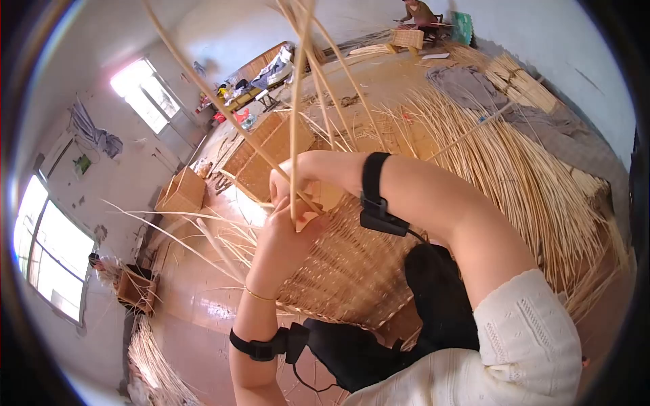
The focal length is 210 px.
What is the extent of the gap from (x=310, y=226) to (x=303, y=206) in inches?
1.14

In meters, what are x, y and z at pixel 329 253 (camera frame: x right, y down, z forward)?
(-0.003, 0.093, 0.345)

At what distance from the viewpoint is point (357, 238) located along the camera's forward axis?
1.216ft

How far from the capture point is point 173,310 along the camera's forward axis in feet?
4.91

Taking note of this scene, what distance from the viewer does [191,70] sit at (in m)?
4.07

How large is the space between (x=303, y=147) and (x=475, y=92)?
1693mm

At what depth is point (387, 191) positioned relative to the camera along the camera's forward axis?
0.22m

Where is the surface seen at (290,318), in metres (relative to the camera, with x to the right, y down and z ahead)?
(-0.231, 0.674, 1.018)

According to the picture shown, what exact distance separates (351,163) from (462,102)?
181.2 cm

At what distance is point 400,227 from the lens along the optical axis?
262mm

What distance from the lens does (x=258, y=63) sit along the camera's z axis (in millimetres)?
4706

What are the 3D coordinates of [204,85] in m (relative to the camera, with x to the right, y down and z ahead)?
(-3.726, -3.337, 4.598)

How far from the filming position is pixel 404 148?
4.541 ft

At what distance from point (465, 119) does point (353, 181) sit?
157.9 centimetres

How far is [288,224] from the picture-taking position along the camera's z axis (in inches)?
10.07

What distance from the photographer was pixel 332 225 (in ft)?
1.06

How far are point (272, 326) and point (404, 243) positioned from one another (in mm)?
381
